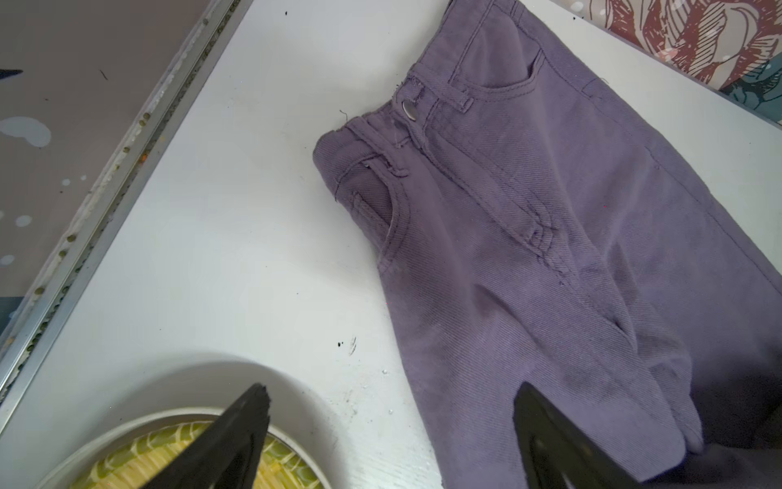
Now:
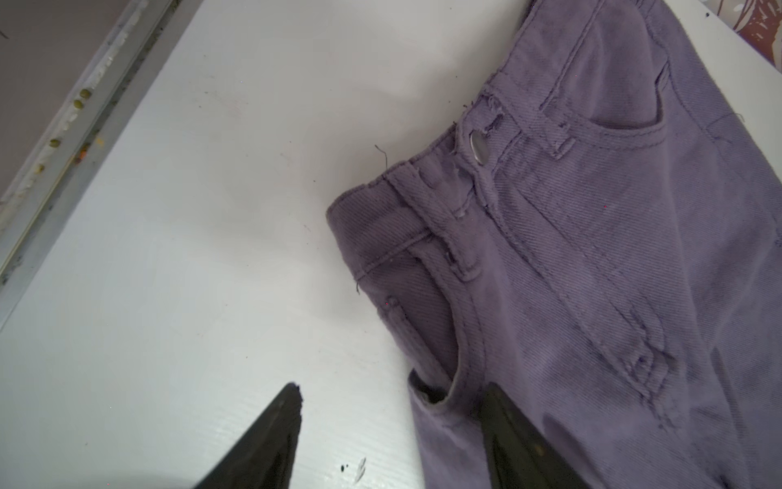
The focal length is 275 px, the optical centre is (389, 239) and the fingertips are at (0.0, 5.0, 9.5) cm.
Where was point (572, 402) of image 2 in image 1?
[494, 271]
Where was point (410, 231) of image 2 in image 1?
[362, 153]
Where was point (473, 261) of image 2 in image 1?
[403, 166]
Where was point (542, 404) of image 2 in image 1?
[473, 274]
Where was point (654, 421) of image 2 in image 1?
[554, 278]
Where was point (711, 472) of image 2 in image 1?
[603, 314]
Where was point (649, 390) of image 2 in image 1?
[541, 250]
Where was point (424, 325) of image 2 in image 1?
[374, 201]
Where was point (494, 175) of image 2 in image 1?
[424, 129]
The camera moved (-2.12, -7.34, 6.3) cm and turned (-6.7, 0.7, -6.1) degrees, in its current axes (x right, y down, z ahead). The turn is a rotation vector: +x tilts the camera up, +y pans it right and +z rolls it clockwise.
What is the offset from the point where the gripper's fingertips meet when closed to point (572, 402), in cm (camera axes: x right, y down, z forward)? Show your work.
In image 1: (494, 271)
Lens distortion: small
Corrected for the turn = (494, 271) rotated by (6.7, -0.7, 6.1) degrees = (487, 249)
Parallax in y = 249 − 402 = -153 px
Pixels from centre = 249 − 239 = 10 px
Depth = (focal length × move down − pixels from centre × move ahead) / parallax = (275 × (-7.34) − 10 × 6.3) / (-153) = (-2018.5 − 63) / (-153) = -2081.5 / (-153) = 13.6 cm
Right of the camera ≈ 9.1 cm
Down from the camera ≈ 7.6 cm
Offset = (right, down, depth) − fingertips = (9.1, 7.6, 13.6) − (0.0, 5.0, 9.5) = (9.1, 2.6, 4.1) cm
Is that point where the fingertips would close? no
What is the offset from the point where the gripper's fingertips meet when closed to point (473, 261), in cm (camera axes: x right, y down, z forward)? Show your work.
In image 1: (403, 166)
Lens distortion: small
Corrected for the turn = (403, 166) rotated by (6.7, -0.7, 6.1) degrees = (410, 132)
Parallax in y = 132 − 261 = -129 px
Pixels from centre = 132 − 239 = -107 px
Depth = (focal length × move down − pixels from centre × move ahead) / parallax = (275 × (-7.34) − (-107) × 6.3) / (-129) = (-2018.5 − (-674.1)) / (-129) = -1344.4 / (-129) = 10.4 cm
Right of the camera = (x − centre x) × depth / focal length = (473 − 389) × 10.4 / 275 = 3.2 cm
Down from the camera = (y − centre y) × depth / focal length = (261 − 239) × 10.4 / 275 = 0.8 cm
Offset = (right, down, depth) − fingertips = (3.2, 0.8, 10.4) − (0.0, 5.0, 9.5) = (3.2, -4.2, 0.9) cm
Is that point where the fingertips would close? no
